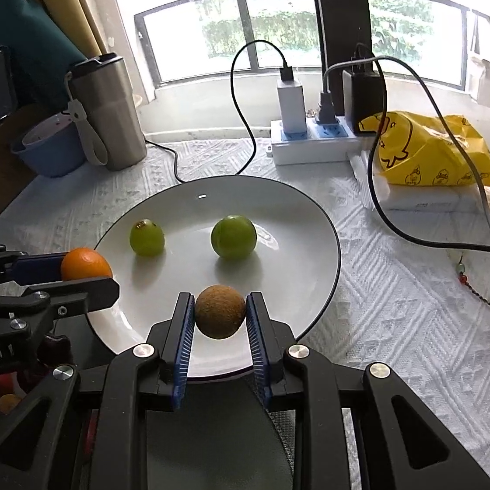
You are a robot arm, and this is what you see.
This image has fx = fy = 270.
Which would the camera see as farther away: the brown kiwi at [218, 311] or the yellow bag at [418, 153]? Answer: the yellow bag
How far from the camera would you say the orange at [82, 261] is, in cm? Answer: approximately 14.6 cm
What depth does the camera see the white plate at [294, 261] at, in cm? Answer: approximately 17.9 cm
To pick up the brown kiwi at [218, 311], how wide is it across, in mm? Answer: approximately 22 mm
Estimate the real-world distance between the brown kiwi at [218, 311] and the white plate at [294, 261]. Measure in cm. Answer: approximately 8.6 cm
